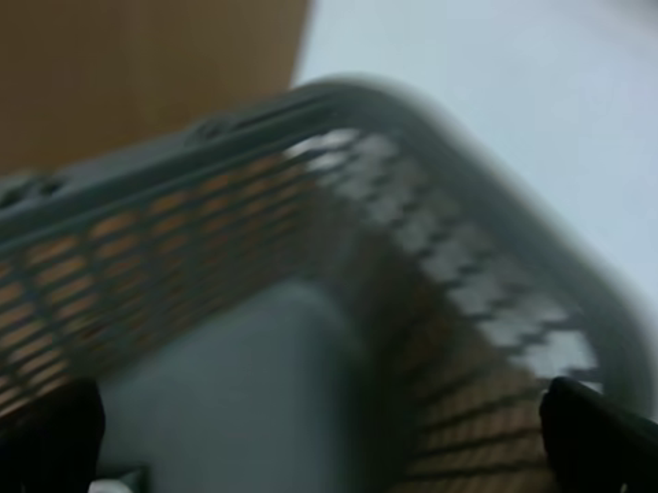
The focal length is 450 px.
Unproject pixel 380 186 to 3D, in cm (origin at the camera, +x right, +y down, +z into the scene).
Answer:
(4.3, -5.0, 37.4)

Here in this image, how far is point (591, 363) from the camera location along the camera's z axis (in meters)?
0.287

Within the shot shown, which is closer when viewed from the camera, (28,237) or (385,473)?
(28,237)

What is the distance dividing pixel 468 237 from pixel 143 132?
1.216 feet

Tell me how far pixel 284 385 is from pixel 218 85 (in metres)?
0.347

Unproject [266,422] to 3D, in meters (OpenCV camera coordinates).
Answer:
(-0.061, 0.172, 0.432)

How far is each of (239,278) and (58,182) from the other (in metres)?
0.221

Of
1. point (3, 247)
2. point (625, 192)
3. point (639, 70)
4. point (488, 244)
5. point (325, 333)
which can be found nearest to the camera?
point (3, 247)

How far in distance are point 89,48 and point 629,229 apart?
50.9 cm

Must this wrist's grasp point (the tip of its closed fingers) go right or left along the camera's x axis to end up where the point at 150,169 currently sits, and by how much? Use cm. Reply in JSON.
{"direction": "left", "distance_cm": 10.2}

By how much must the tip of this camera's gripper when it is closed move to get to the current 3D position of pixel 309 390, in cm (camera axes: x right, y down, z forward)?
(-1.8, 11.6, 36.4)

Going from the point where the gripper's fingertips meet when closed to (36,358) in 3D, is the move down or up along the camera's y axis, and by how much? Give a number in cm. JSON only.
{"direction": "down", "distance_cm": 4.7}

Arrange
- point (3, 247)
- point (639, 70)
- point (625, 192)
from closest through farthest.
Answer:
1. point (3, 247)
2. point (639, 70)
3. point (625, 192)

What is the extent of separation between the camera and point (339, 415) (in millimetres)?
452

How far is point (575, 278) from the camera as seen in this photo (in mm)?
288

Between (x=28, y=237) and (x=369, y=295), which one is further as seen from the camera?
(x=369, y=295)

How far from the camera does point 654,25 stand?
0.329 m

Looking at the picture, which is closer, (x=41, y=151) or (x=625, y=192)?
(x=625, y=192)

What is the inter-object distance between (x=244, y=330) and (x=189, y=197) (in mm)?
221

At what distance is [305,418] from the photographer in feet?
1.451

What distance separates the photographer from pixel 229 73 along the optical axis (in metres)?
0.515

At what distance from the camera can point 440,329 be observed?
39.5cm

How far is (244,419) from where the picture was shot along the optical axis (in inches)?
16.83

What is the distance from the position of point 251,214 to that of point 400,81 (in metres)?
0.256

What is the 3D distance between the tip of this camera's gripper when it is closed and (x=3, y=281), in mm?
237

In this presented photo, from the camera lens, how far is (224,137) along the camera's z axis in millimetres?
282

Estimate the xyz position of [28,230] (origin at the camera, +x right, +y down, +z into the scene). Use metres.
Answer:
(-0.161, -0.008, 0.232)
